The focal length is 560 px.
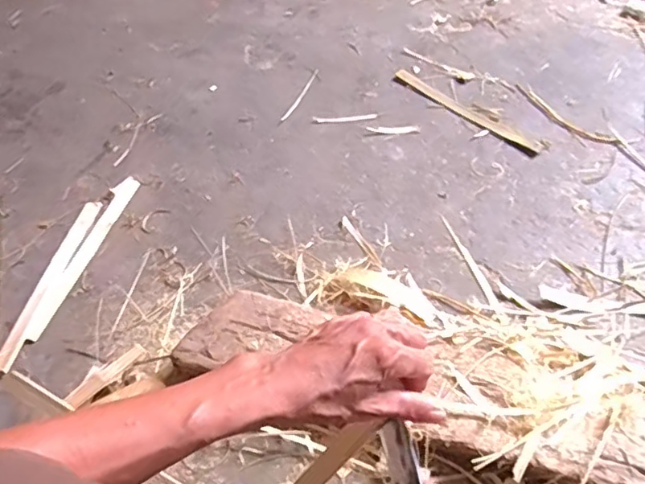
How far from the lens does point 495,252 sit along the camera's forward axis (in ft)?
2.656

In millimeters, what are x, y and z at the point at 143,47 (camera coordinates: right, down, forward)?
(-377, -411, 1179)

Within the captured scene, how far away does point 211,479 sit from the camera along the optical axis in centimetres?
65.0

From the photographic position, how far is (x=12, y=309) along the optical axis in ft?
2.633

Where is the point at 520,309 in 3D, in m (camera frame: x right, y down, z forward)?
(0.265, 0.091, 0.746)

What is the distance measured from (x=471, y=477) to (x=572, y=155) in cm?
54.9

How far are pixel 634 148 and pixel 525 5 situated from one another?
0.442 metres

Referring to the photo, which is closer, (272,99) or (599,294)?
(599,294)

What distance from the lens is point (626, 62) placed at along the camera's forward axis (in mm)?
1035

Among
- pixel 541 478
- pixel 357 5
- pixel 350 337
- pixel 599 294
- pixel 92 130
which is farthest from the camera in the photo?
pixel 357 5

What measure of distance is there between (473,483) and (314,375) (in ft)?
1.136

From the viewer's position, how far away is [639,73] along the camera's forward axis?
1014 mm

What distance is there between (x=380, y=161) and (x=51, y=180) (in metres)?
0.572

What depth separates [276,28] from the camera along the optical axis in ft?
3.882

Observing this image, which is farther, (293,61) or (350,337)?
(293,61)

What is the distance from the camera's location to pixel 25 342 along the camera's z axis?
0.768 m

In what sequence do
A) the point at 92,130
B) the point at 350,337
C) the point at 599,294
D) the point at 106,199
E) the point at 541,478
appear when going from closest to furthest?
the point at 350,337 → the point at 541,478 → the point at 599,294 → the point at 106,199 → the point at 92,130

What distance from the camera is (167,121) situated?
1034 millimetres

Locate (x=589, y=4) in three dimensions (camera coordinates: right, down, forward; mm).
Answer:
(549, -488, 1148)

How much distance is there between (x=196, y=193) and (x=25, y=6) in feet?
2.507

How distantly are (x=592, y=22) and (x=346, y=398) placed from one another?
3.454 feet

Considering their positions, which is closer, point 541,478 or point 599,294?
point 541,478

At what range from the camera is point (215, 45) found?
115.8 cm
